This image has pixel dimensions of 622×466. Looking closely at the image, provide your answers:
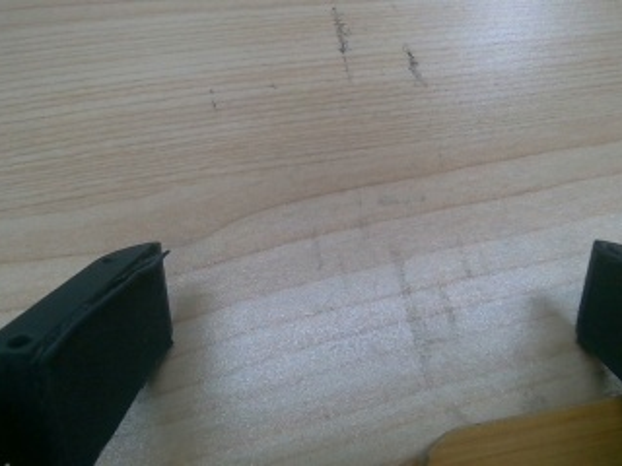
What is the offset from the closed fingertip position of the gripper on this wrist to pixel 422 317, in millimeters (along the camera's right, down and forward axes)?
(12, 13, -13)

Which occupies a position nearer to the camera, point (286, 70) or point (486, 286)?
point (486, 286)

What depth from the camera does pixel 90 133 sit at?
12.9cm

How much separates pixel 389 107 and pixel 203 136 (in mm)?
57

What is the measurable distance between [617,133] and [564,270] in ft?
0.168

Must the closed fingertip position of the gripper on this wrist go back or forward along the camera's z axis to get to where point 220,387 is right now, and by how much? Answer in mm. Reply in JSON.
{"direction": "back", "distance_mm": 17}

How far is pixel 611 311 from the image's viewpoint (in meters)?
0.075

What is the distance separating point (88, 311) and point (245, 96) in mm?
89

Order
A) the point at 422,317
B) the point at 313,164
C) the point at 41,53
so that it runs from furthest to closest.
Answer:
the point at 41,53 > the point at 313,164 > the point at 422,317

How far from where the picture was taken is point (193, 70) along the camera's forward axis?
5.46 inches

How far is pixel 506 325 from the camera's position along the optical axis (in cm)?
9.8

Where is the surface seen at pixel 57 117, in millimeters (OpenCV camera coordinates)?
(-78, -36, 133)

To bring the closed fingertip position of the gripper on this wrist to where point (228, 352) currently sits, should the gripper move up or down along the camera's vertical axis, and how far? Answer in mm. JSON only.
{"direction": "down", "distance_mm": 20}

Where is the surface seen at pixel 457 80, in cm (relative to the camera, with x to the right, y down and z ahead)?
(4.7, -4.9, 13.2)

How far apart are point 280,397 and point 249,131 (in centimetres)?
7.6

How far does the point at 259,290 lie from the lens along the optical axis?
105mm

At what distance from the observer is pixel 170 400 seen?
0.095 m

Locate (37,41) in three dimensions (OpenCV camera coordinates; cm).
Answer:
(-9.3, -6.5, 14.7)

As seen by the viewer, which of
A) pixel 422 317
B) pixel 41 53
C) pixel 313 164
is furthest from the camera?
pixel 41 53

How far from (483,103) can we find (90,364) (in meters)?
0.123

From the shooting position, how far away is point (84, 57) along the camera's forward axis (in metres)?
0.143

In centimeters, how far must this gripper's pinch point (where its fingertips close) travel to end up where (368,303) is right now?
1.4

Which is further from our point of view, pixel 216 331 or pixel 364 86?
pixel 364 86

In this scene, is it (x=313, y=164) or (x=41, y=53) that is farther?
(x=41, y=53)

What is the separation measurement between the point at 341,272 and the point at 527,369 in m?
0.049

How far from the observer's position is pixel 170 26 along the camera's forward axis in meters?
0.148

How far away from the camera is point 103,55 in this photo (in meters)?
0.143
